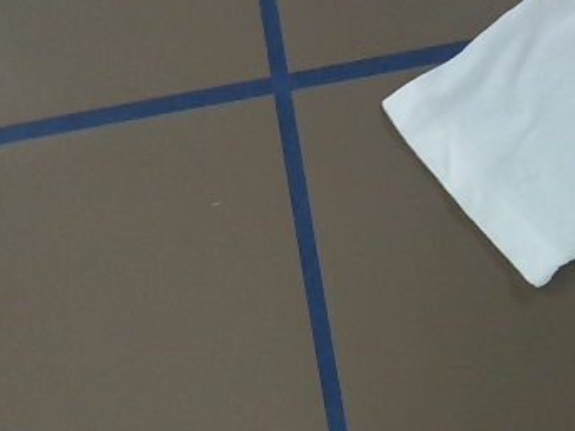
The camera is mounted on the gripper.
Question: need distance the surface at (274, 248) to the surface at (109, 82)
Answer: 132 millimetres

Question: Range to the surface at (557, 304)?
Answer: 402 millimetres

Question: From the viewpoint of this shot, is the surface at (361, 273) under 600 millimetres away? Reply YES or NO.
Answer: YES

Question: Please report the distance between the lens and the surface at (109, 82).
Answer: 446 millimetres

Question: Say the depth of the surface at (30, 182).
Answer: 446 millimetres

